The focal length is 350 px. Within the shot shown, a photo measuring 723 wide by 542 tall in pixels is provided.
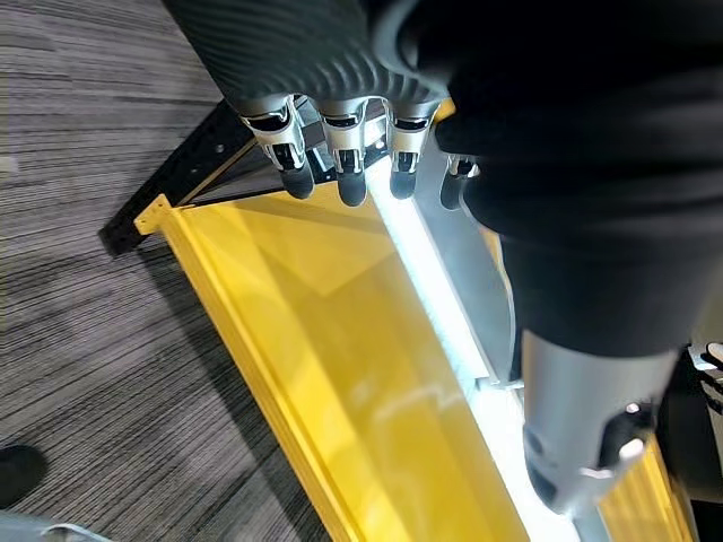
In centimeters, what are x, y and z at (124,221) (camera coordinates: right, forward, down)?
(-33.4, 47.8, -9.3)

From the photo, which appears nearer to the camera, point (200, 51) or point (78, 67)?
point (200, 51)

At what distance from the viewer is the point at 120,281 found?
0.534 meters

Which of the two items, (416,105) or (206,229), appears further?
(206,229)

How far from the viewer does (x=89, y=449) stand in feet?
1.481

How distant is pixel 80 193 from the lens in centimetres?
53.0

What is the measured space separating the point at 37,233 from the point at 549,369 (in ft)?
2.110

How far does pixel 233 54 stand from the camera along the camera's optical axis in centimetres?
7.7

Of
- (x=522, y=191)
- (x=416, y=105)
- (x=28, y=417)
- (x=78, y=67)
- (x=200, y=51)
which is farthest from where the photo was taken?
(x=78, y=67)

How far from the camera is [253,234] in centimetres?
49.1

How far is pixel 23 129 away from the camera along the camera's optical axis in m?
0.498

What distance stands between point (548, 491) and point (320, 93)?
108 mm

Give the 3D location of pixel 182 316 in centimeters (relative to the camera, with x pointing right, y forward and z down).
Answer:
(-31.5, 58.8, 4.5)

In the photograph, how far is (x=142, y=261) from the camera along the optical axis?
1.858ft

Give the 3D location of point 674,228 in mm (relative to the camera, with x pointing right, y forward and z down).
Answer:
(40, 47, -8)

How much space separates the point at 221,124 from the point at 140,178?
369 mm

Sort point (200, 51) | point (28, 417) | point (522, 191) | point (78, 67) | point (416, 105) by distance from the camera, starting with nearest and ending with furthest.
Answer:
point (522, 191), point (200, 51), point (416, 105), point (28, 417), point (78, 67)

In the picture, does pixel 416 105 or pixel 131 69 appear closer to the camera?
pixel 416 105

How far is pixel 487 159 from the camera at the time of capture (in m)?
0.059

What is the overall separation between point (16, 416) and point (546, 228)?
23.29 inches

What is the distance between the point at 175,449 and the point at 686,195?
0.637 meters

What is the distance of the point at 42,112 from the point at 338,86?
0.693 m

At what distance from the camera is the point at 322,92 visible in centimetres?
8.5
